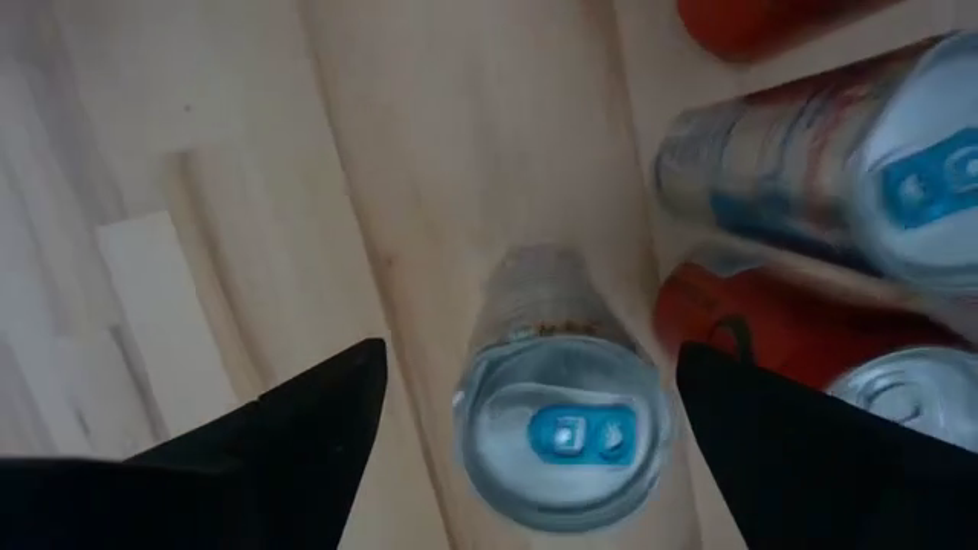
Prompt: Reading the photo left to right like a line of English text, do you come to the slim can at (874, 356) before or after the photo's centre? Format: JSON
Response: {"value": "after"}

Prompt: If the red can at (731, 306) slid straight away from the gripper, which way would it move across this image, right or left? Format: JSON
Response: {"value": "right"}

